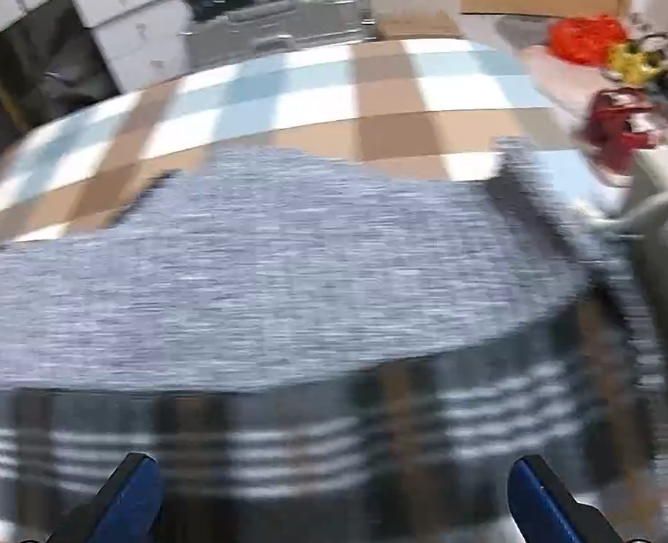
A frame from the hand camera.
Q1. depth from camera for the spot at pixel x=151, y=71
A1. I'd estimate 46.2 in.

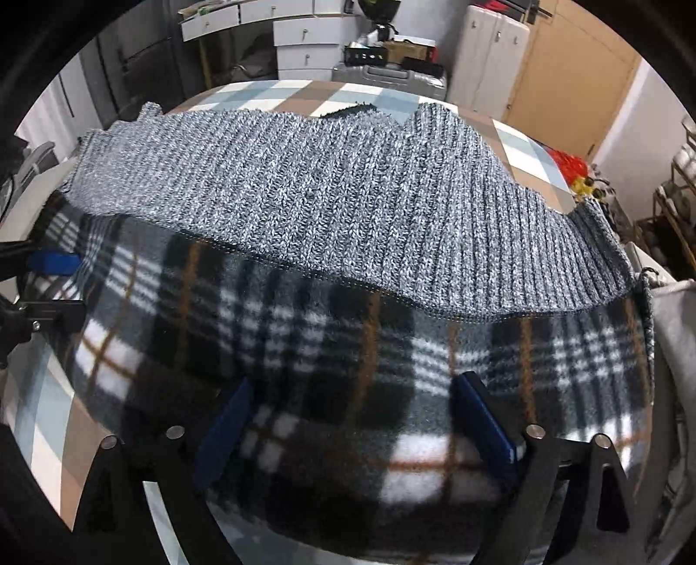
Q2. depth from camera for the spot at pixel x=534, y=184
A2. I'd estimate 9.6 in.

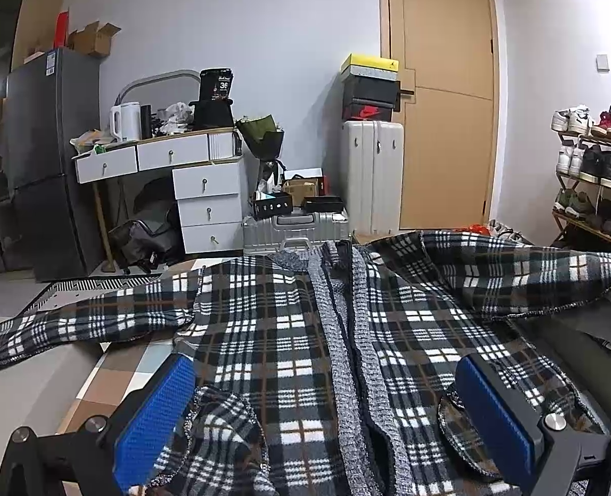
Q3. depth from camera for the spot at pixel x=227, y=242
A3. I'd estimate 59.9 in.

